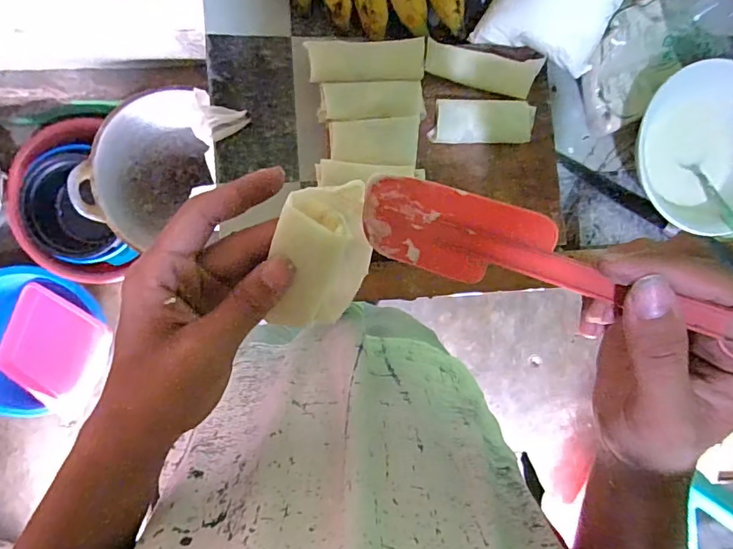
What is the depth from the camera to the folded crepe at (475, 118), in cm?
44.2
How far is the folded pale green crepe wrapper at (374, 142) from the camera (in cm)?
42.9
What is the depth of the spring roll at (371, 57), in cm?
43.5
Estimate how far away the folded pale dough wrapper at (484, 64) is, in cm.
44.4
